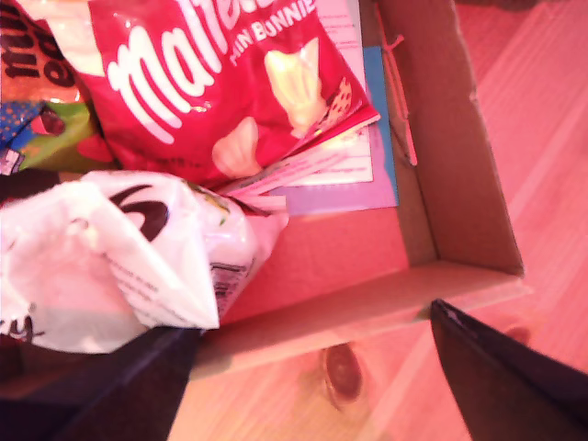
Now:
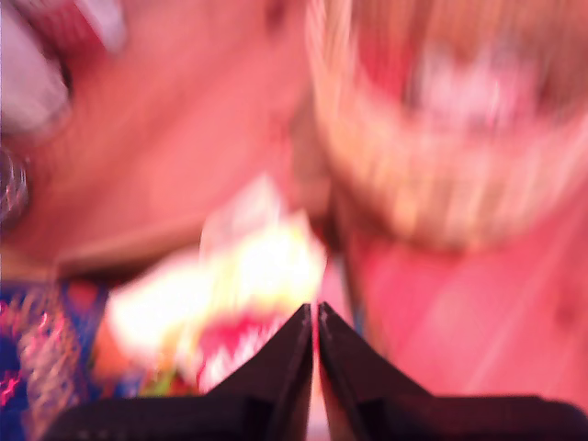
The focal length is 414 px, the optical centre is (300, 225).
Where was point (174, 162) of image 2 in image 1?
out of view
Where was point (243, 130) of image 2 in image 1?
out of view
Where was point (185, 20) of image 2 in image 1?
out of view
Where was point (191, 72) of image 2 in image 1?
out of view
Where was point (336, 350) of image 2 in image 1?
on the gripper
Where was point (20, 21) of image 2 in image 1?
out of view
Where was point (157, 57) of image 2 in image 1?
out of view
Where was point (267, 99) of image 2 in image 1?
out of view
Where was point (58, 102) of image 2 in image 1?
out of view
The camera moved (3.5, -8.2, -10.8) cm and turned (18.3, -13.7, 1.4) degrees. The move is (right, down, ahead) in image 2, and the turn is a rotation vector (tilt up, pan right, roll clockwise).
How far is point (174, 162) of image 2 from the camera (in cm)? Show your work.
Same point in image 1: out of view, so can't triangulate
Depth by eye ≈ 38.0 cm
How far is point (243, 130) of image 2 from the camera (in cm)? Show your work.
Same point in image 1: out of view, so can't triangulate
Depth by eye ≈ 38.0 cm
